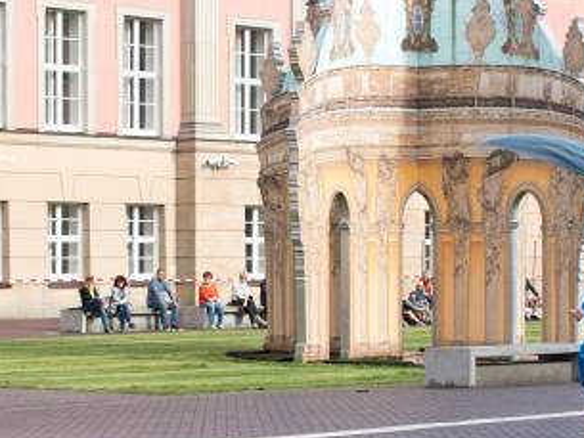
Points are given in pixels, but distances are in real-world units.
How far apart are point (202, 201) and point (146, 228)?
1.63 meters

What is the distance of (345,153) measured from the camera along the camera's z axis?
1244 inches

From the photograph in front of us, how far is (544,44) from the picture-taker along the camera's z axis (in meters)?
31.6

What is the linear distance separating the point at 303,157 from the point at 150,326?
1813 centimetres

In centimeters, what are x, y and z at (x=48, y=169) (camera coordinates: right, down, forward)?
(-582, -119, 5184)

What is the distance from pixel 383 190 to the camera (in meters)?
31.5

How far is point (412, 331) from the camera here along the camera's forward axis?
46.6 meters

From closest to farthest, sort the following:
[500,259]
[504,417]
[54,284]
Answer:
[504,417]
[500,259]
[54,284]

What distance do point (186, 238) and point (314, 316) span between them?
22.4 m

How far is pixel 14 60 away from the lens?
51368 mm

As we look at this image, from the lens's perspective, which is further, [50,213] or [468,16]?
[50,213]

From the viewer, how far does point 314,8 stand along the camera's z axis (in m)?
33.3

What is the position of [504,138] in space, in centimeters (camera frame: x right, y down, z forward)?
(295, -111, 3018)

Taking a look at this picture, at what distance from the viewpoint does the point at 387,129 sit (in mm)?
31305

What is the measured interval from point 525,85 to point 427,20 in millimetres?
1770

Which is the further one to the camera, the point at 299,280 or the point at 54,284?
the point at 54,284

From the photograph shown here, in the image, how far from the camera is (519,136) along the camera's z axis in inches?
1182

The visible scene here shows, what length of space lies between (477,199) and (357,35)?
117 inches

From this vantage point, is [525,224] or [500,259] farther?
[525,224]

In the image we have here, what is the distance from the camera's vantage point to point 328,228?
32220 mm

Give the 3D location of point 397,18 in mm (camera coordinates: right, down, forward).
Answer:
(1535, -2930, 31778)

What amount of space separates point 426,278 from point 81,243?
8.45 m

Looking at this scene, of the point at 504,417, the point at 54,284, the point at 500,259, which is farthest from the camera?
the point at 54,284
